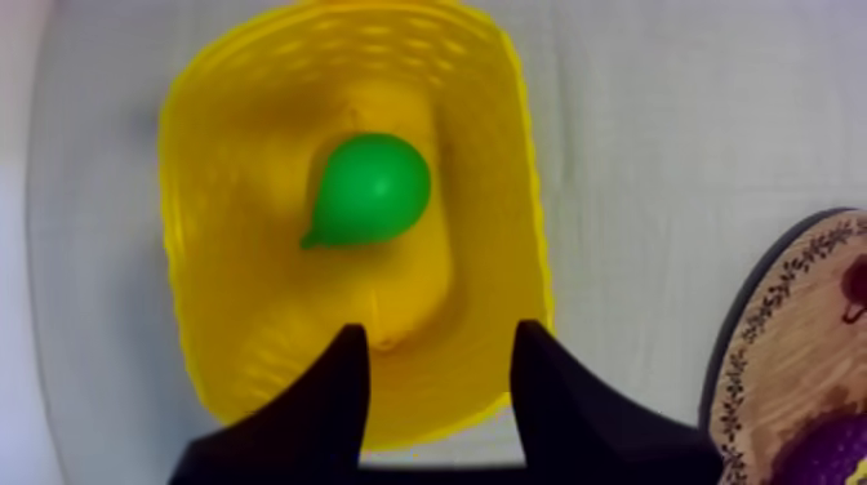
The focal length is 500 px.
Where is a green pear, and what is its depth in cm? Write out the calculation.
Pixel: (367, 191)
Endpoints: (318, 190), (430, 190)
Span in pixels = 430 - 318 = 112 px
Real span ≈ 6.8 cm
Depth = focal length × real span / span in pixels = 500 × 6.8 / 112 = 30.4 cm
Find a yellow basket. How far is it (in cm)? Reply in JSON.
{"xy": [194, 323], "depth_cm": 24.2}
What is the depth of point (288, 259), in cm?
33.9
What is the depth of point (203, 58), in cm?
22.5
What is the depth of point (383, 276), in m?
0.347
